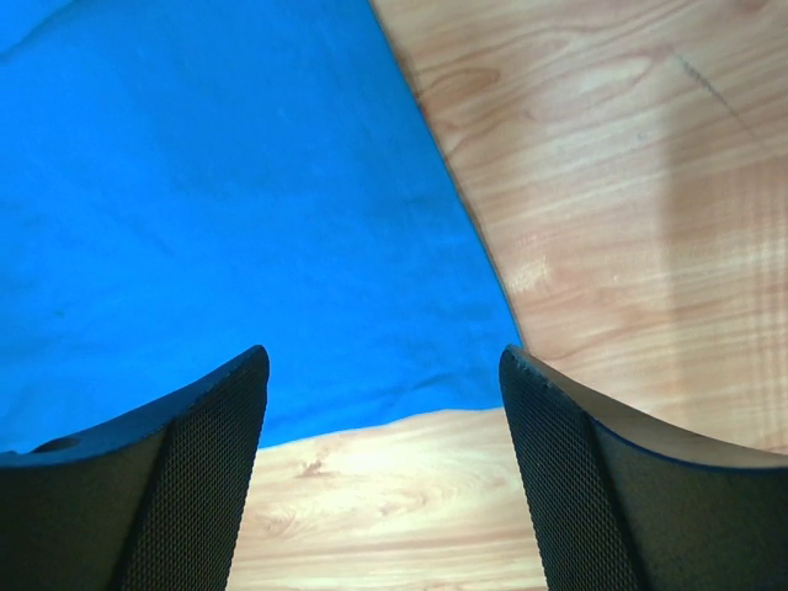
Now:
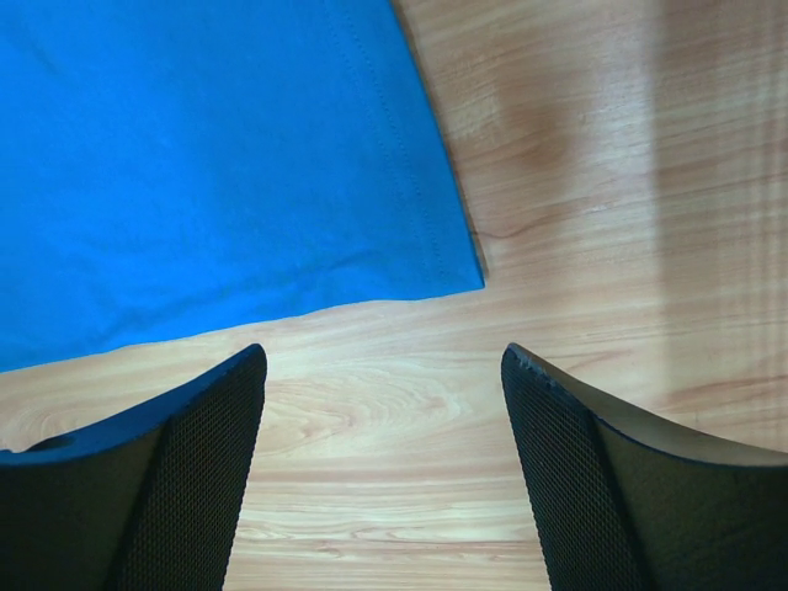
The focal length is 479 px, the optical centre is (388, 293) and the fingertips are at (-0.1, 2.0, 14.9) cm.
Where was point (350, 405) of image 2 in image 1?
[423, 488]
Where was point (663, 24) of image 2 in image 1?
[673, 213]
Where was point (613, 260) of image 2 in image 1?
[644, 371]
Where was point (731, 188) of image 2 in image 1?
[733, 319]
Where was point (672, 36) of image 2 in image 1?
[681, 221]
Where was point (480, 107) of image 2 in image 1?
[534, 270]
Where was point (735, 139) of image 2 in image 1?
[733, 286]
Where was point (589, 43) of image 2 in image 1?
[618, 226]
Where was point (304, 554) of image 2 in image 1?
out of view
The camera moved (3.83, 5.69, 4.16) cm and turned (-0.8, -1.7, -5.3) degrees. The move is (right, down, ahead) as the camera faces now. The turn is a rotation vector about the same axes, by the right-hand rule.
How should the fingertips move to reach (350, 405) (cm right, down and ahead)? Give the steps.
In image 1: (423, 488)
Lens distortion: small
Corrected for the turn = (423, 488) rotated by (0.8, 1.7, 5.3) degrees = (419, 484)
Parallax in y = 484 - 405 = 79 px
Pixels from centre = 484 - 293 = 191 px
Depth = (focal length * move down - pixels from centre * move ahead) / parallax = (479 * 5.69 - 191 * 4.16) / 79 = (2725.51 - 794.56) / 79 = 1930.95 / 79 = 24.4 cm
Right of the camera = (x - centre x) * depth / focal length = (350 - 388) * 24.4 / 479 = -1.9 cm
Down from the camera = (y - centre y) * depth / focal length = (405 - 293) * 24.4 / 479 = 5.7 cm
From the fingertips = (right, down, depth) - fingertips = (-1.9, 5.7, 24.4) - (-0.1, 2.0, 14.9) = (-1.8, 3.7, 9.5) cm
Between the fingers? no
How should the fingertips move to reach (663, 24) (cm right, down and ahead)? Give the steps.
In image 1: (673, 213)
Lens distortion: small
Corrected for the turn = (673, 213) rotated by (0.8, 1.7, 5.3) degrees = (700, 232)
Parallax in y = 232 - 24 = 208 px
Pixels from centre = 232 - 293 = -61 px
Depth = (focal length * move down - pixels from centre * move ahead) / parallax = (479 * 5.69 - (-61) * 4.16) / 208 = (2725.51 - (-253.76)) / 208 = 2979.27 / 208 = 14.3 cm
Right of the camera ~ 8.3 cm
Down from the camera ~ -8.2 cm
From the fingertips = (right, down, depth) - fingertips = (8.3, -8.2, 14.3) - (-0.1, 2.0, 14.9) = (8.4, -10.2, -0.6) cm
Between the fingers? no
